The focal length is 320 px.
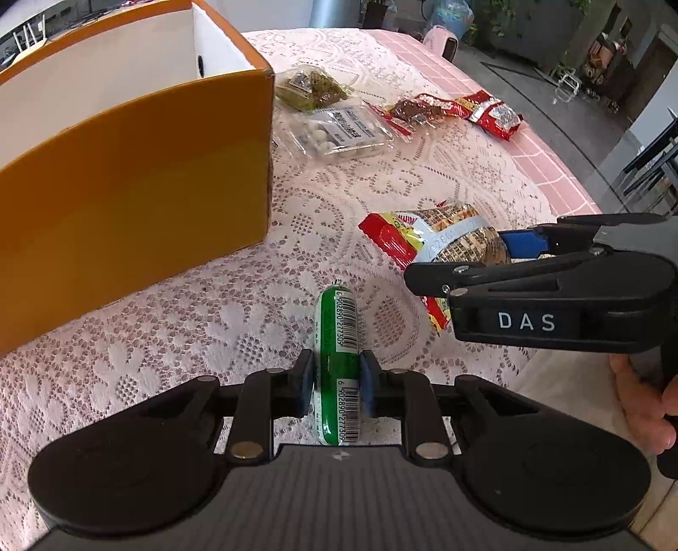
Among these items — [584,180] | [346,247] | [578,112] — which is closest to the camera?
[346,247]

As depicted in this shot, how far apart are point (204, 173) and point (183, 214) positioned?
26 mm

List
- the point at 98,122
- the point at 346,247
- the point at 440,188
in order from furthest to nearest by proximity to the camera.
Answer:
the point at 440,188, the point at 346,247, the point at 98,122

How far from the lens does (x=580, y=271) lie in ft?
0.29

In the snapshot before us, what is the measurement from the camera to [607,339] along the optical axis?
0.238ft

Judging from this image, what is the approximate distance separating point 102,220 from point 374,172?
0.661 ft

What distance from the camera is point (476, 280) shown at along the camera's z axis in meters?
0.12

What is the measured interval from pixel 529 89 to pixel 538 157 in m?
2.17

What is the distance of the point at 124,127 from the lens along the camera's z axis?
0.273ft

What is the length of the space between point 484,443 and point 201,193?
0.475ft

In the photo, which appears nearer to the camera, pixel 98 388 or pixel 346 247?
pixel 98 388

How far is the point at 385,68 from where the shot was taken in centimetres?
36.4

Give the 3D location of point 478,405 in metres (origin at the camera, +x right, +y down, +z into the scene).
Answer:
(0.038, 0.033, 0.076)

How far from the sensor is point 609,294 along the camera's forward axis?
0.234 feet

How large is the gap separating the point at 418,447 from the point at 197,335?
0.455ft

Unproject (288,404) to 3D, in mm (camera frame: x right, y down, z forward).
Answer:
(-18, 41, 101)

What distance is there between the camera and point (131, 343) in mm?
150

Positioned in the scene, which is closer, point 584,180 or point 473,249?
point 473,249

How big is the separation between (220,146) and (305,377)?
0.10 meters

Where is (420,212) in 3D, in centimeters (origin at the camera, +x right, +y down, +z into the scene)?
(4.6, -4.0, 17.3)

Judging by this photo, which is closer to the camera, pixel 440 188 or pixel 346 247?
pixel 346 247

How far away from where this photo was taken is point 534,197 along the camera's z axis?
28.5 centimetres

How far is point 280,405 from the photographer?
0.331ft
